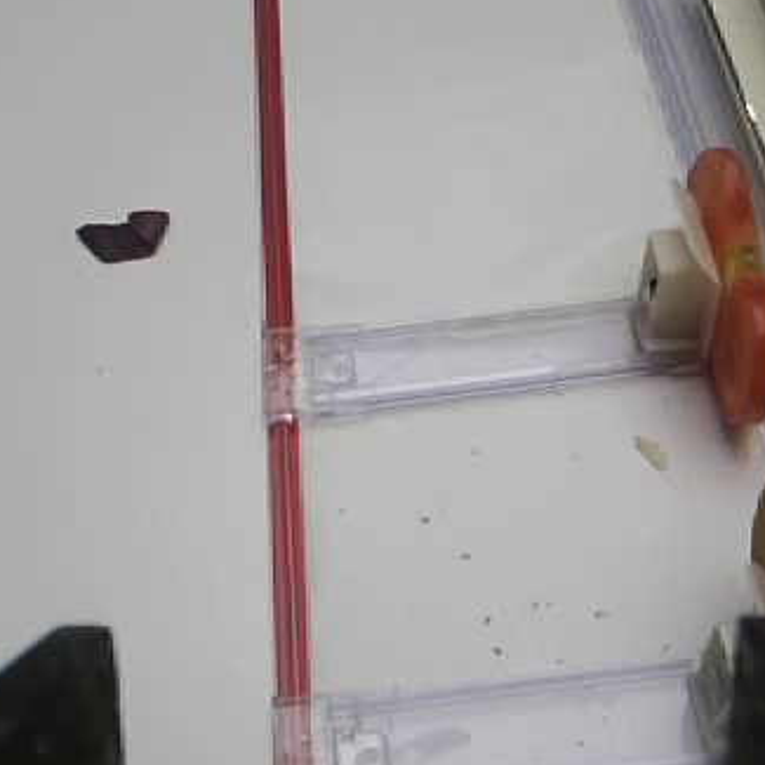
The gap from the gripper tips to the tomato slice at [747, 337] is around 25.1cm.
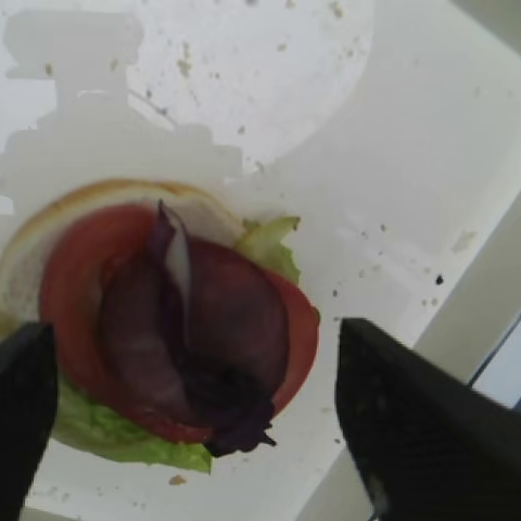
The gap from the gripper tips to the tomato slice at [104, 238] is around 5.0cm.
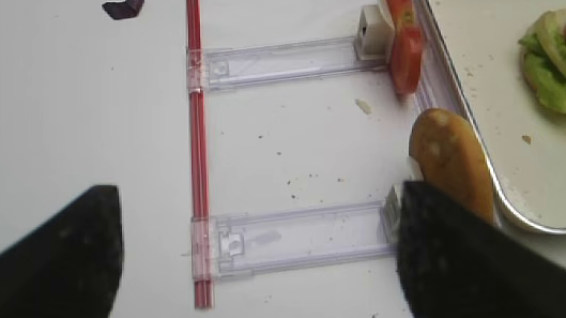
The gap from the gripper tips to the tomato slice at [407, 53] is around 25.1cm.
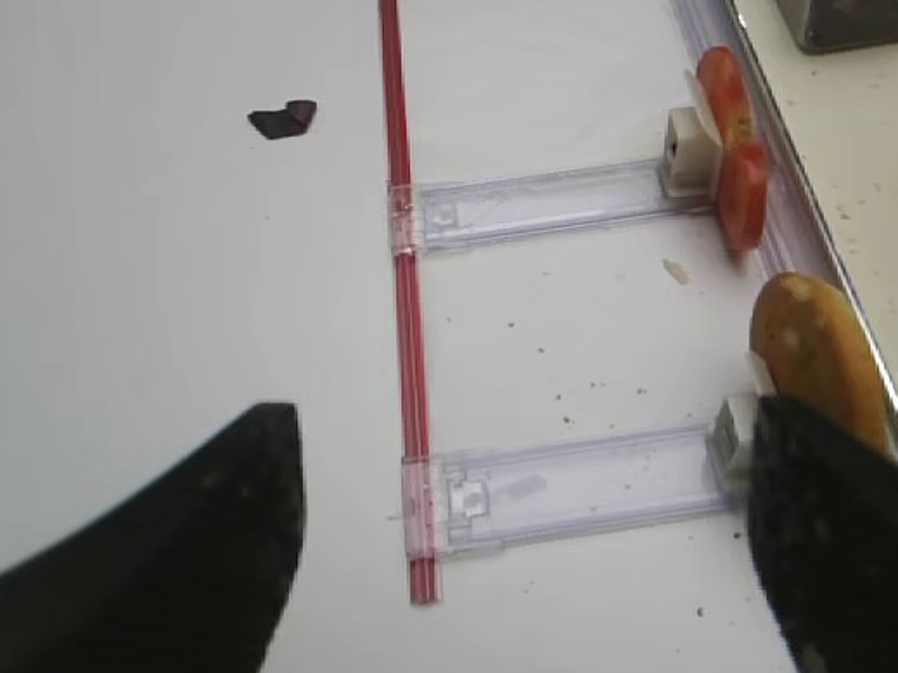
The gap from the gripper tips to the tomato slice at [744, 177] is around 25.0cm.
